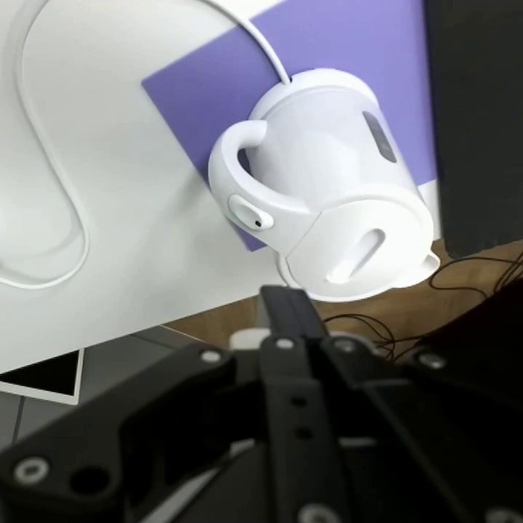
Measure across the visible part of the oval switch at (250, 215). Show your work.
Physical size ≈ 3.7 cm
Opposite edges: (228, 201), (270, 228)
Size in pixels = √((270 - 228)² + (228 - 201)²) = 50 px
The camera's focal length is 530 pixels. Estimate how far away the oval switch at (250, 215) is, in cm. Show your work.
Distance from the camera = focal length × physical size / size in pixels = 530 × 3.7 / 50 = 39.2 cm
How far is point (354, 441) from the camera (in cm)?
9.8
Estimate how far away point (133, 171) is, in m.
0.570
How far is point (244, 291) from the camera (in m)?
0.717
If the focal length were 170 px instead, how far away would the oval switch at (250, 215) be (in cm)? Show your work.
Distance from the camera = focal length × physical size / size in pixels = 170 × 3.7 / 50 = 12.6 cm
